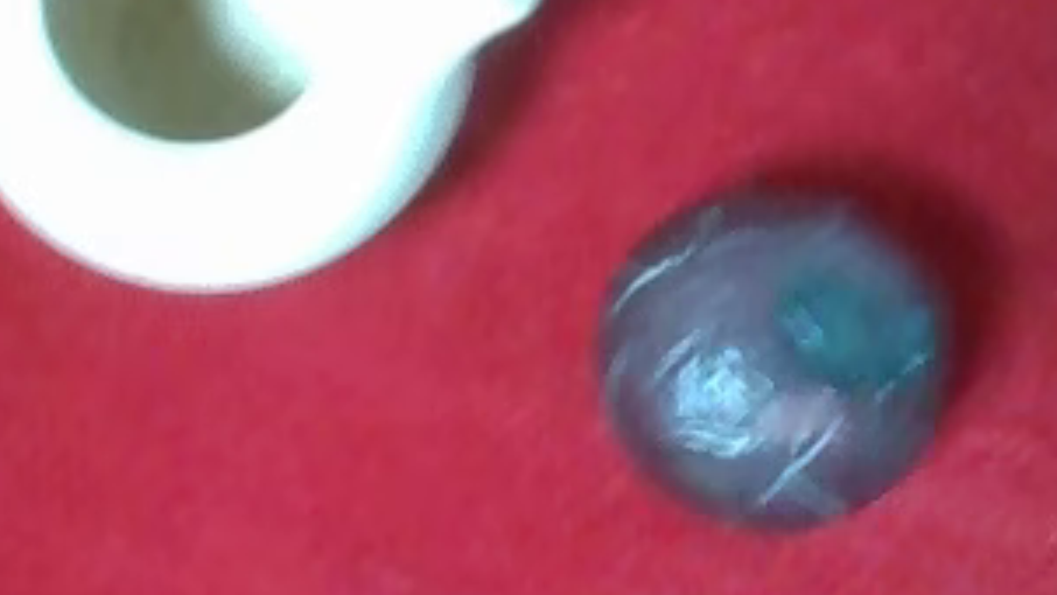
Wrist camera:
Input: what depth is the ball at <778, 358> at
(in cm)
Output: 33.8 centimetres
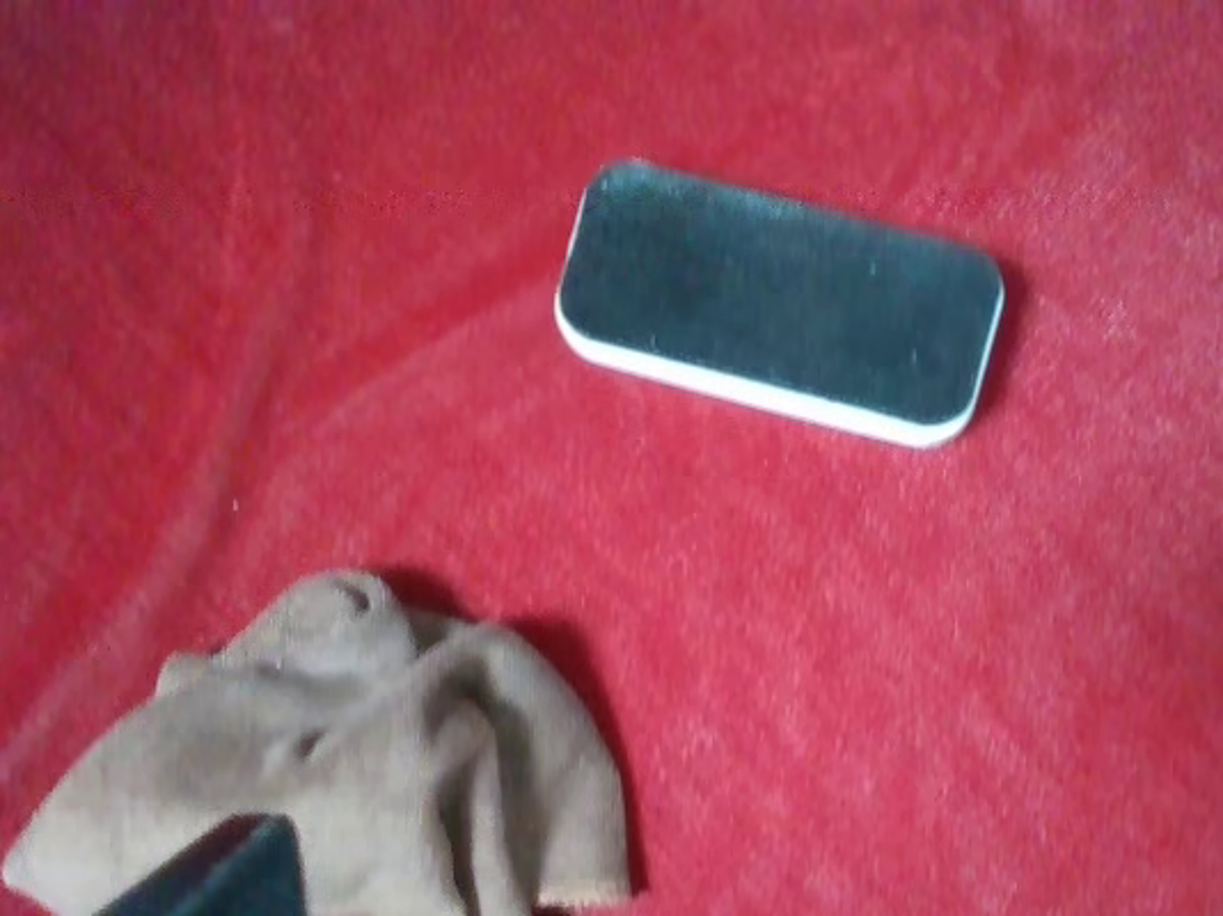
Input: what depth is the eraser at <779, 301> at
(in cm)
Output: 41.1 centimetres
